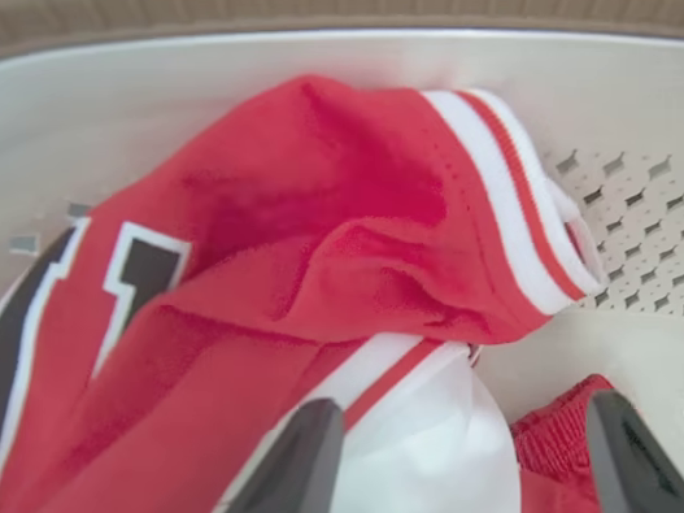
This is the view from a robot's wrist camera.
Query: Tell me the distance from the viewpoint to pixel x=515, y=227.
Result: 12.6 centimeters
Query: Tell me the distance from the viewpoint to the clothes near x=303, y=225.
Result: 13.4 centimeters
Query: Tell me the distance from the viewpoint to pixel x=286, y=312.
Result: 12.0 centimeters
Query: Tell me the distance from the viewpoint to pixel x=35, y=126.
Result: 13.5 centimeters
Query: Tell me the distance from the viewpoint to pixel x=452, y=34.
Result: 12.2 centimeters
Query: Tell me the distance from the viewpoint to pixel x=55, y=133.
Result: 13.8 centimeters
